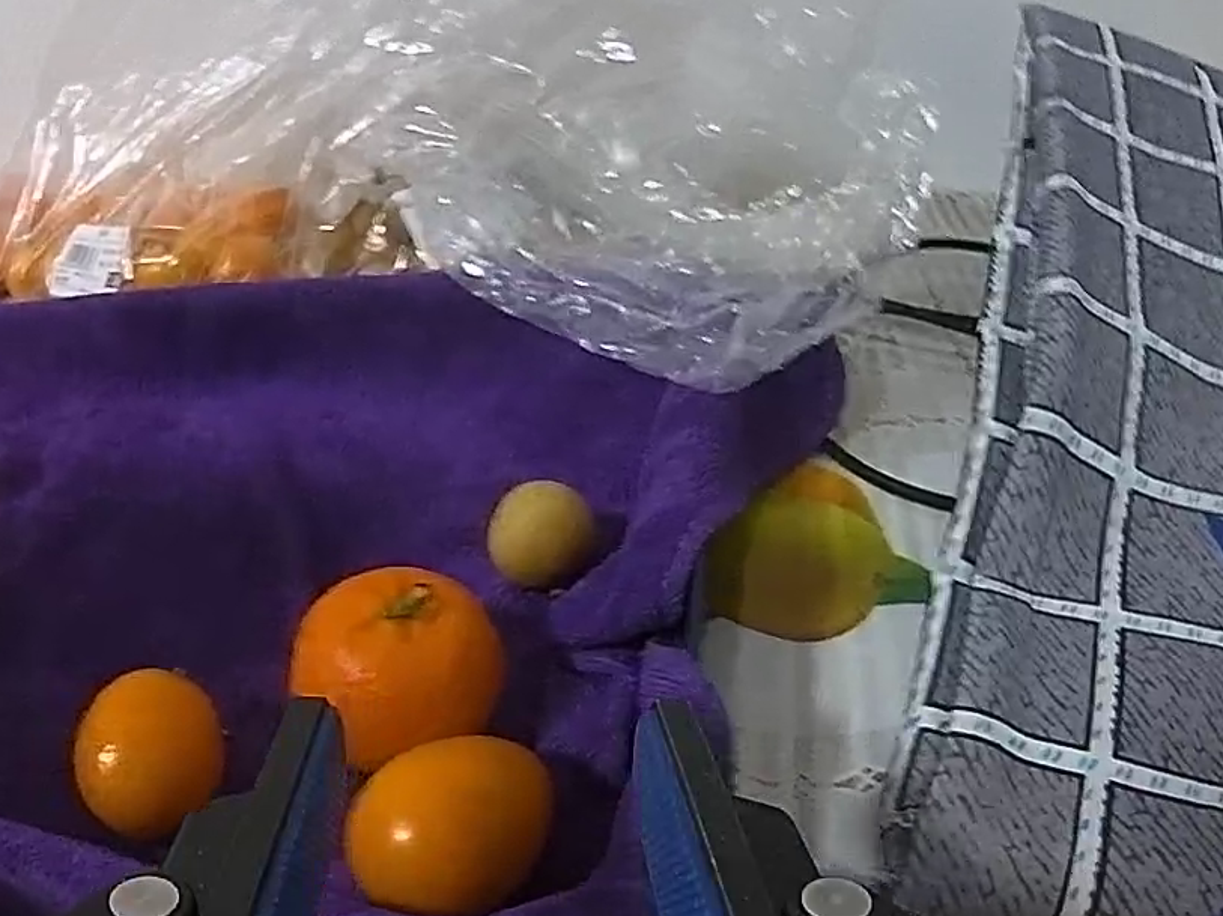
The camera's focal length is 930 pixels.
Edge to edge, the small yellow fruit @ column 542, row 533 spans 0.025 metres.
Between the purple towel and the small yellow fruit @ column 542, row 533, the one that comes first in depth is the small yellow fruit.
